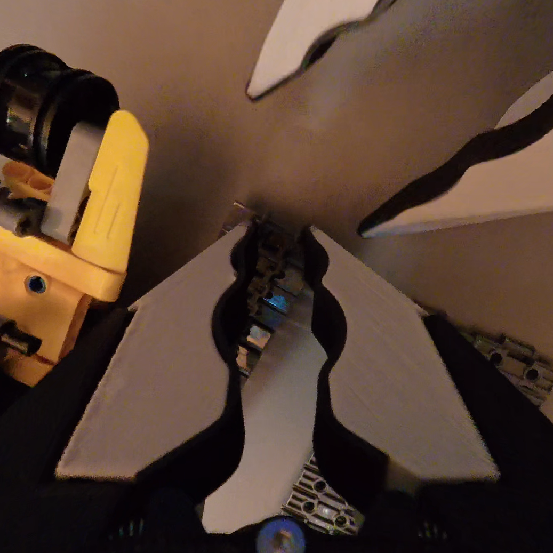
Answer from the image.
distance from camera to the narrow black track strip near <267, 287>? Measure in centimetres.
Maybe 16.8 cm.
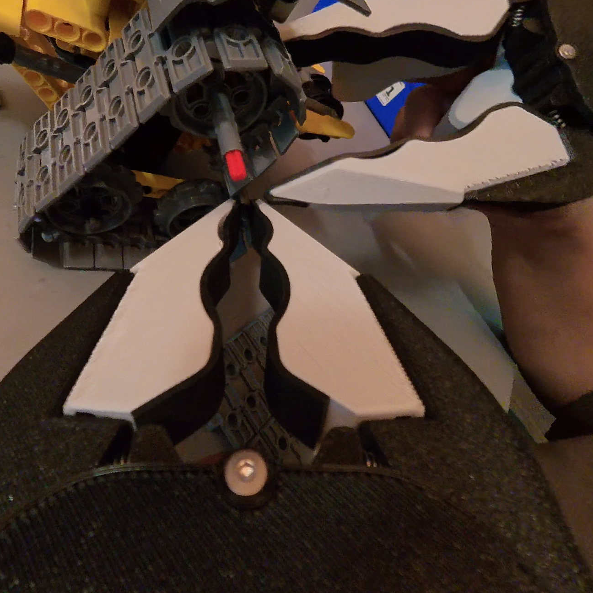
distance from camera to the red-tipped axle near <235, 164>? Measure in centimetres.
Maybe 9.7 cm.
